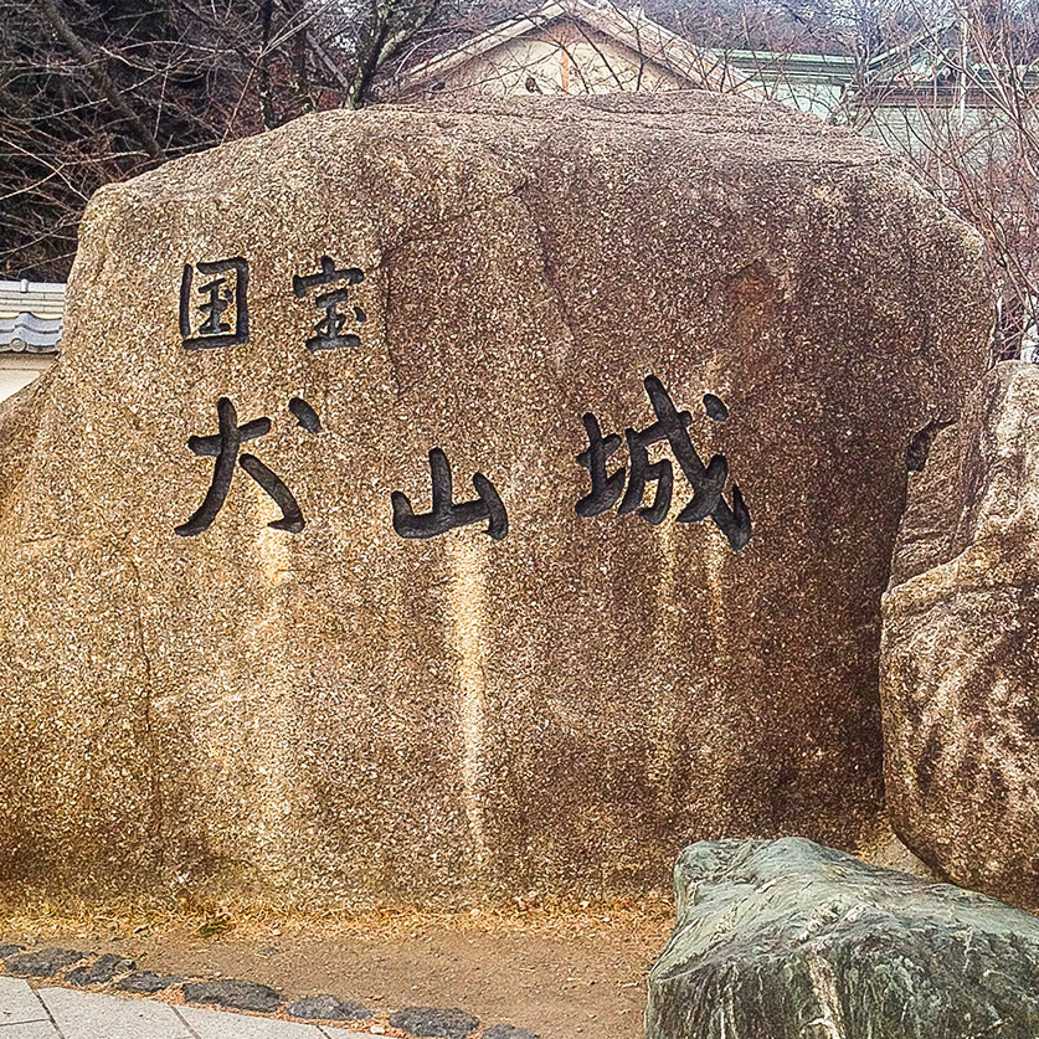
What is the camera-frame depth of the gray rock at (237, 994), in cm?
440.2
